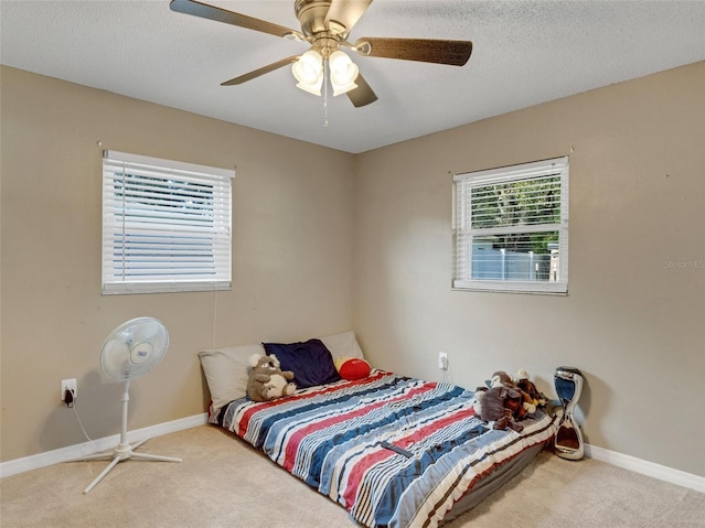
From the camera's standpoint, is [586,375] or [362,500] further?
[586,375]

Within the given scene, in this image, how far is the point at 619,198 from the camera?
2636mm

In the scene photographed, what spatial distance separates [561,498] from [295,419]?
1575mm

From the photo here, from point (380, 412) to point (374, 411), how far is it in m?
0.04

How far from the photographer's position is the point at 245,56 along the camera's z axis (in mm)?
2360

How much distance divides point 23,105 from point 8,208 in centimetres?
63

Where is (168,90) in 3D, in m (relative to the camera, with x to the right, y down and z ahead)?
(-1.23, -1.15, 2.81)

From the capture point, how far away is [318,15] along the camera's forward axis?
5.32 ft

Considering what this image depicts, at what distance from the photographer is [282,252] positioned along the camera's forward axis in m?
3.76

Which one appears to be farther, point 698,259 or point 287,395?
point 287,395

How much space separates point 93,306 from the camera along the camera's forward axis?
109 inches

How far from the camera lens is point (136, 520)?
203 centimetres

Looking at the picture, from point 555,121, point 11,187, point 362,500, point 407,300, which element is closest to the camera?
point 362,500

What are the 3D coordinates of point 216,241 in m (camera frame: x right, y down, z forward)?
(-1.08, -0.18, 3.35)

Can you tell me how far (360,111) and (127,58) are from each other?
5.06ft

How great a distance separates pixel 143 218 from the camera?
2.98 m

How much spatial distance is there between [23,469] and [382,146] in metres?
3.59

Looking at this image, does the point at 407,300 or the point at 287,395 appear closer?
the point at 287,395

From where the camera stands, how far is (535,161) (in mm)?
3010

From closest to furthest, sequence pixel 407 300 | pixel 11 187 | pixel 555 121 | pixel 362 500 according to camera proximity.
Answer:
1. pixel 362 500
2. pixel 11 187
3. pixel 555 121
4. pixel 407 300

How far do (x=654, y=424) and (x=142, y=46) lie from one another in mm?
3599

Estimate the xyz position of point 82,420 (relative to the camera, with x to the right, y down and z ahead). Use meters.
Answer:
(-1.74, 1.01, 2.72)

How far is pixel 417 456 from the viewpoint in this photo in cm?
220
